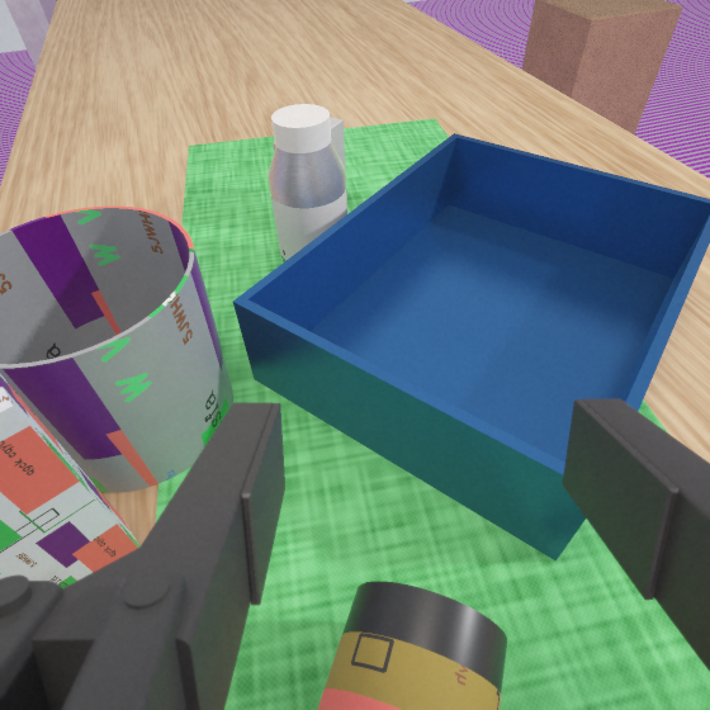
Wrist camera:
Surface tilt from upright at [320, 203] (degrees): 1
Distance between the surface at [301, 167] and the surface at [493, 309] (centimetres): 13.4
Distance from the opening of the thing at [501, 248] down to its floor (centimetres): 5.0
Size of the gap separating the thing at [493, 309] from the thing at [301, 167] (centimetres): 1.0
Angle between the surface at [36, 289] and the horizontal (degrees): 88
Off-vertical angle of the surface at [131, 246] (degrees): 1
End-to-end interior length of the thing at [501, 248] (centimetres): 19.9
